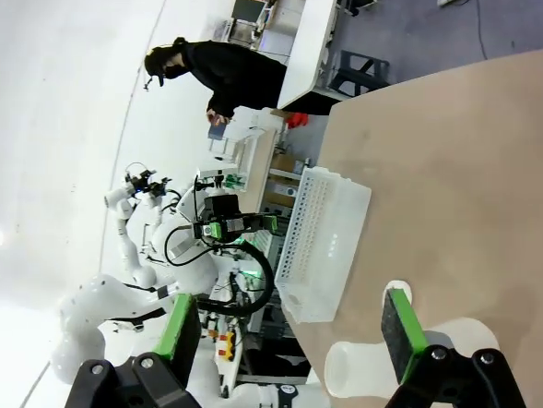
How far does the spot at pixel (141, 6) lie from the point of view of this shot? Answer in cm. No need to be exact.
374 centimetres.

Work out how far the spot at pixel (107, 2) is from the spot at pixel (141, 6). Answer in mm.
533 millimetres.

